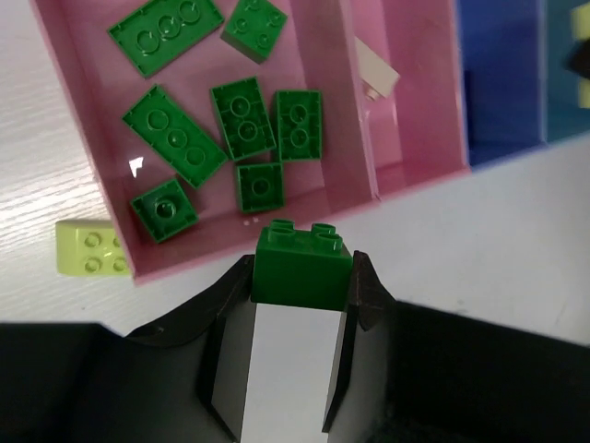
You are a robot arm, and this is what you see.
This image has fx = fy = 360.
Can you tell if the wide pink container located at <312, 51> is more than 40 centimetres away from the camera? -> no
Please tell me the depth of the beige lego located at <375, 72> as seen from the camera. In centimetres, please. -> about 25.0 centimetres
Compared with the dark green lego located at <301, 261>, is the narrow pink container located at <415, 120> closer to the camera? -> no
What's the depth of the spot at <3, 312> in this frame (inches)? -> about 9.1 inches
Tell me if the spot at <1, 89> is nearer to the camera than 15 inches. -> yes
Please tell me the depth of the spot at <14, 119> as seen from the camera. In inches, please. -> about 8.5 inches
